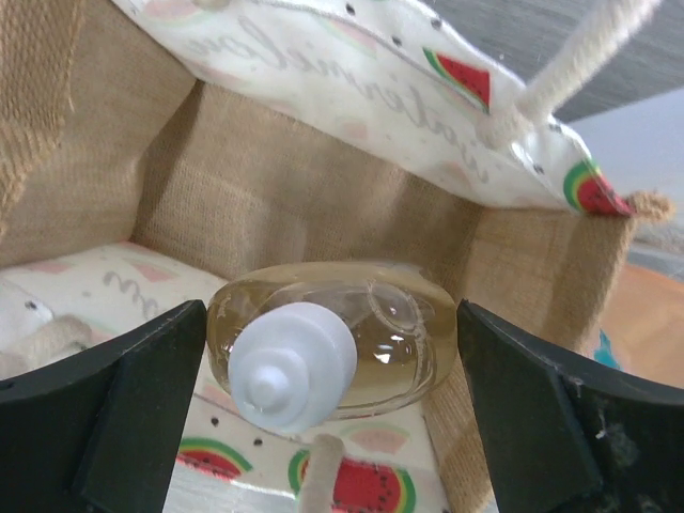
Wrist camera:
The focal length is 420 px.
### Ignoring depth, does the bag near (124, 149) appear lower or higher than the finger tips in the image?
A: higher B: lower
A

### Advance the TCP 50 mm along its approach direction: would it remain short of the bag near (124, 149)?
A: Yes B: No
A

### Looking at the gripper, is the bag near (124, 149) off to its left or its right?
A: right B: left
B

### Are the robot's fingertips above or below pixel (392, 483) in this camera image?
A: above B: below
A

